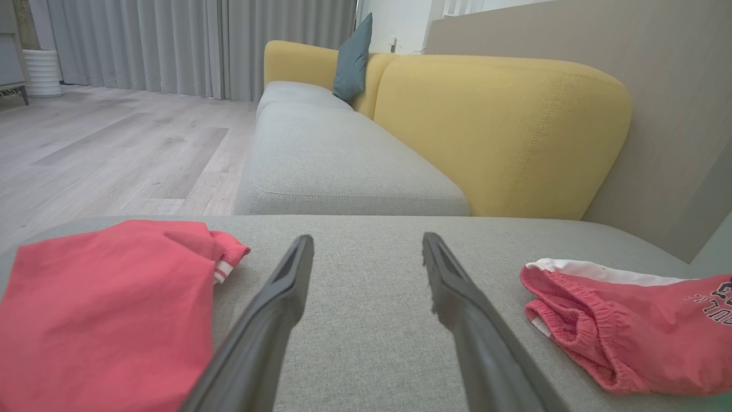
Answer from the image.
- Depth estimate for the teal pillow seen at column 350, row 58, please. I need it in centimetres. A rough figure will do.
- 173 cm
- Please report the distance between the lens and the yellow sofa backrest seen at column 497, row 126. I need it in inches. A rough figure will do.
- 27 in
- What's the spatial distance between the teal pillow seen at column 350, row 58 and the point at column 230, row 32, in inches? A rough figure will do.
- 81 in
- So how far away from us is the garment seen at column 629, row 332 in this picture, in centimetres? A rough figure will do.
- 22 cm
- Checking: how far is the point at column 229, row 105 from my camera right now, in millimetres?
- 2876 mm
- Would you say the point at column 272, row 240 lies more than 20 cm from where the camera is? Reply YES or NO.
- YES
